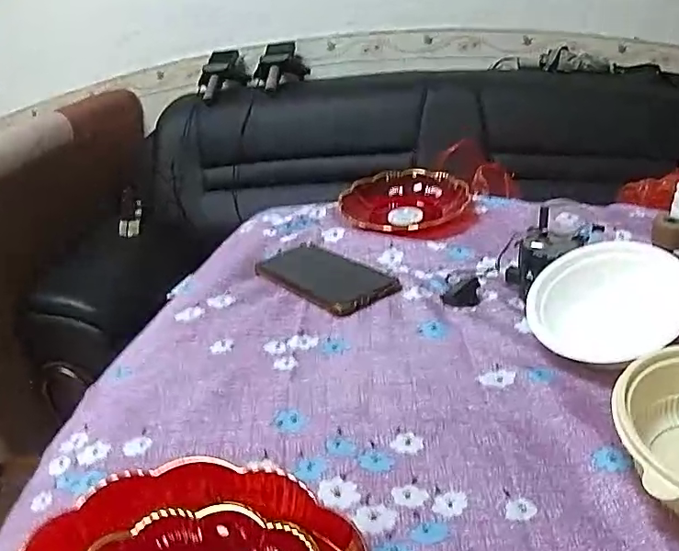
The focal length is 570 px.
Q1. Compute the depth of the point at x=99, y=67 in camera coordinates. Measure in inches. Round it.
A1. The camera sees the point at x=99, y=67 at a depth of 72 in.

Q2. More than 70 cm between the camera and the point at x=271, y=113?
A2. yes

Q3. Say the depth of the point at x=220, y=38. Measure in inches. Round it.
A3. The point at x=220, y=38 sits 68 in from the camera.

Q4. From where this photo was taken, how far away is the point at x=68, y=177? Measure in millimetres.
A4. Looking through the camera, the point at x=68, y=177 is about 1457 mm away.

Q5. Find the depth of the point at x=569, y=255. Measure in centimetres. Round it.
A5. In camera coordinates, the point at x=569, y=255 has a depth of 44 cm.

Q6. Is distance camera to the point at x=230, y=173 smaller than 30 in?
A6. no

